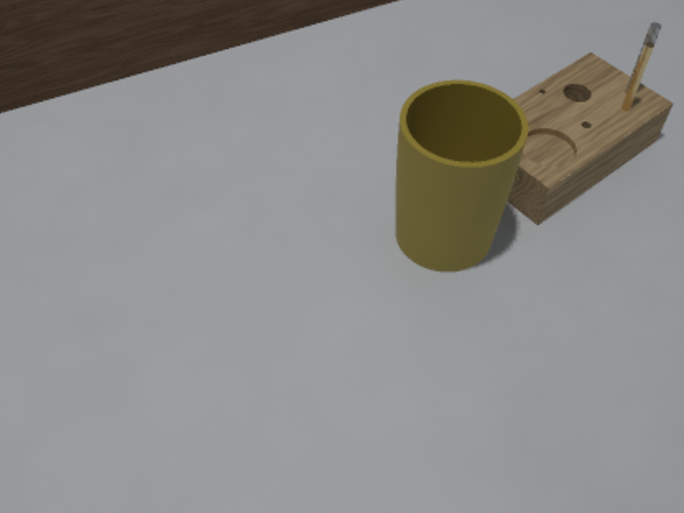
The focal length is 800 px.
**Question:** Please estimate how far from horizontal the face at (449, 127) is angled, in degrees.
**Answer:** 88

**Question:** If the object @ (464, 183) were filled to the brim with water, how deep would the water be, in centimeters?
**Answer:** 8.5

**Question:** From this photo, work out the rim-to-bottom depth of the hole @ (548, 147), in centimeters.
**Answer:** 0.5

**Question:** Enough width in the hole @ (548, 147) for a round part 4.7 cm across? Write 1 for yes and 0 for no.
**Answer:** 0

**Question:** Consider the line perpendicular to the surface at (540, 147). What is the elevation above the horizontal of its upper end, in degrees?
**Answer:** 90

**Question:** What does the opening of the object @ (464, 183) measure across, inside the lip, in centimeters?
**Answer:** 5.9

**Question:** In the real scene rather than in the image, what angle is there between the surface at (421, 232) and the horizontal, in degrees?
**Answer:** 87

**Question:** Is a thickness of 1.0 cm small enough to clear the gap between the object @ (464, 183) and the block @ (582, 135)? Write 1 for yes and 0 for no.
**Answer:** 1

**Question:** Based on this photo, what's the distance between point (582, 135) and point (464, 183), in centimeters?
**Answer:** 12.9

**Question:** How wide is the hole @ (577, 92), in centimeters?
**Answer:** 1.8

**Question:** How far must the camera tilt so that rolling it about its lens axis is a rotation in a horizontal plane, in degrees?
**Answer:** 38

